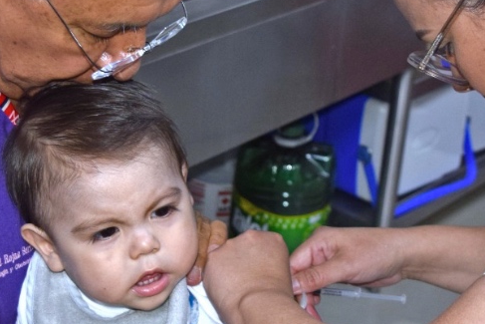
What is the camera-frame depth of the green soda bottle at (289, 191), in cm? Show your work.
Opposite edges: (290, 123), (290, 252)
Real span parallel to the image plane: about 31.6 cm
Span in pixels = 252 - 123 = 129 px
Focal length: about 1150 px
Distance = focal length * real span / span in pixels = 1150 * 31.6 / 129 = 281.7 cm
